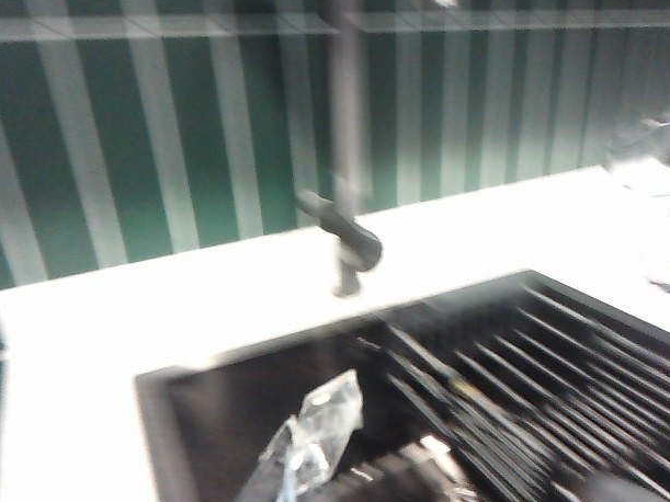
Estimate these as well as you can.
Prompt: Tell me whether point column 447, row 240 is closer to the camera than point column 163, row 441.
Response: nope

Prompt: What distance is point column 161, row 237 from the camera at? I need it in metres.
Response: 0.559 m

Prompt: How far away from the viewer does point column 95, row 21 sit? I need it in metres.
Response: 0.470 m

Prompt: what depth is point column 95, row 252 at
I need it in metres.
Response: 0.535 m

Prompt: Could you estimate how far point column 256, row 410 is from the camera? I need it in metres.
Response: 0.506 m

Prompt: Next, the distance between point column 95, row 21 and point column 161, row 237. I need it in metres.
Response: 0.220 m

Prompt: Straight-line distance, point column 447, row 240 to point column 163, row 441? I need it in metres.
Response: 0.489 m

